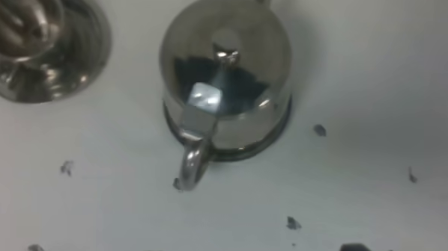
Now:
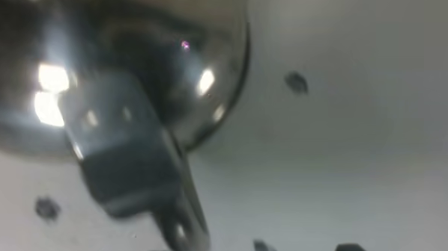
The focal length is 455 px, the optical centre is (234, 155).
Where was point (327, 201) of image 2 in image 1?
[332, 199]
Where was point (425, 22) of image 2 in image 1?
[393, 106]
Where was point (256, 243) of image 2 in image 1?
[289, 218]
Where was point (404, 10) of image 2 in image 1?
[381, 98]
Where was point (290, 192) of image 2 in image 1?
[310, 191]
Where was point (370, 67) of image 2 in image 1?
[361, 127]
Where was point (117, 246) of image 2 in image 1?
[210, 209]
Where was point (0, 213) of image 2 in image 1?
[152, 183]
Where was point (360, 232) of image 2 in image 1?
[351, 220]
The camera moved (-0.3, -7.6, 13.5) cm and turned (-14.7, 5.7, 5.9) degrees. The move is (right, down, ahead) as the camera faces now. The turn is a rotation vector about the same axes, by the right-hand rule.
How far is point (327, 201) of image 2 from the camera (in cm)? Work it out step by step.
Same point in image 1: (332, 199)
Lens distortion: small
With the camera's turn undone = (332, 199) rotated by (14.7, -5.7, -5.9) degrees = (284, 74)
Disparity in y = 74 − 201 = -127 px
Pixels from centre = 74 − 155 = -81 px
Depth = (focal length × move down − pixels from centre × move ahead) / disparity = (455 × (-7.6) − (-81) × 13.5) / (-127) = (-3458 − (-1093.5)) / (-127) = -2364.5 / (-127) = 18.6 cm
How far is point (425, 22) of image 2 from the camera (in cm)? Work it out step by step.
Same point in image 1: (393, 106)
Lens distortion: small
With the camera's turn undone = (393, 106) rotated by (14.7, -5.7, -5.9) degrees = (340, -30)
Disparity in x = 340 − 425 = -85 px
Pixels from centre = 340 − 234 = 106 px
Depth = (focal length × move right − pixels from centre × move ahead) / disparity = (455 × (-0.3) − 106 × 13.5) / (-85) = (-136.5 − 1431) / (-85) = -1567.5 / (-85) = 18.4 cm
